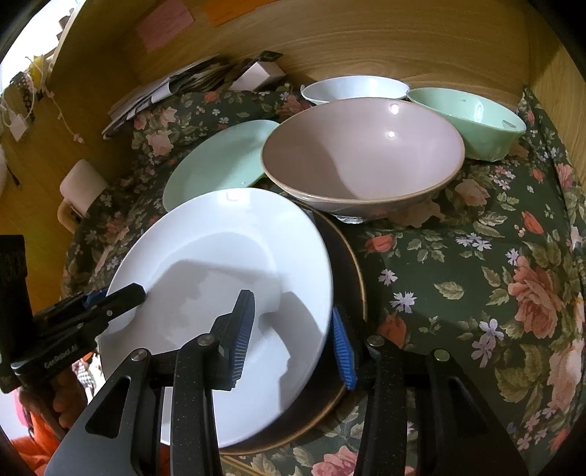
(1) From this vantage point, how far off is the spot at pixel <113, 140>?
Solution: About 34.6 cm
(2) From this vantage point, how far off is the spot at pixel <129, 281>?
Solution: About 16.9 cm
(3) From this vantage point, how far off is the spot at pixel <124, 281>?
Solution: About 16.7 cm
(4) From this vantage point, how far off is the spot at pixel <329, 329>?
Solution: About 9.9 cm
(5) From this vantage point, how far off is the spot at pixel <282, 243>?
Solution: About 14.3 cm
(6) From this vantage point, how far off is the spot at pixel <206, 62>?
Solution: About 27.3 cm
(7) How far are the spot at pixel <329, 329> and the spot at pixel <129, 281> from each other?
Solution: About 17.8 cm
